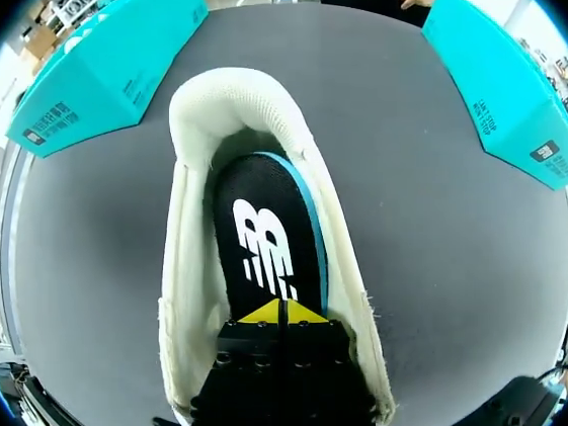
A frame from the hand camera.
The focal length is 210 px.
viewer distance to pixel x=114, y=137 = 19.5 centimeters
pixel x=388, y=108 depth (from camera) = 18.7 centimeters
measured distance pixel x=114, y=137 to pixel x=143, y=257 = 16.8 centimeters
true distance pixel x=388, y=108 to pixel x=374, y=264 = 16.0 centimeters
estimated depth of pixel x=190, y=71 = 21.2 centimeters
